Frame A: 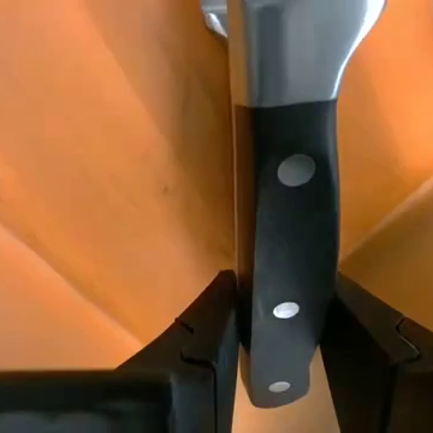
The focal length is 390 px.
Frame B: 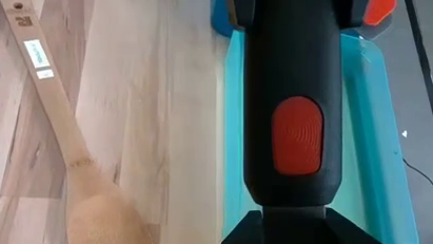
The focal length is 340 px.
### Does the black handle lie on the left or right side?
right

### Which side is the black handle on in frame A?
right

